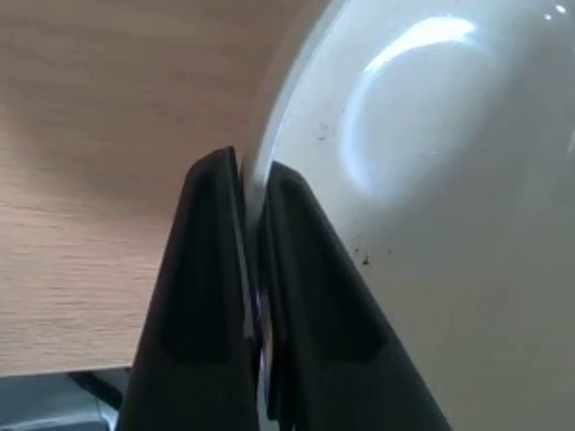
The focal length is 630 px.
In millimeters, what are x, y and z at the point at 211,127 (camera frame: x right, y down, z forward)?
(-22, -25, 178)

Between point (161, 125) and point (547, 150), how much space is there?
102 mm

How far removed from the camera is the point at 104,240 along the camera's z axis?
0.157 m

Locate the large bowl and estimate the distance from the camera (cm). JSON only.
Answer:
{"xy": [547, 198], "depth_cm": 17.8}

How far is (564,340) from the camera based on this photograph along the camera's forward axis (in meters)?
0.170

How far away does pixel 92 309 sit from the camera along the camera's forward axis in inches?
6.12

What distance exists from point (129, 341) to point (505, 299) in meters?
0.099

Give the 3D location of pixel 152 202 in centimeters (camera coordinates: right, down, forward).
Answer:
(-3.6, -0.4, 16.5)

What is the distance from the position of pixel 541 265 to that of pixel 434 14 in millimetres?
74

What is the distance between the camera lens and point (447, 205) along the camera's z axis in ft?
0.564

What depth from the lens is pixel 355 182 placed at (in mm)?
157

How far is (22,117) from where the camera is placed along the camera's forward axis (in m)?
0.141

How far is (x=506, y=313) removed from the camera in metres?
0.172

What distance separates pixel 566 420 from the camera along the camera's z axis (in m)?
0.159

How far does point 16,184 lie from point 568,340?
0.468 feet
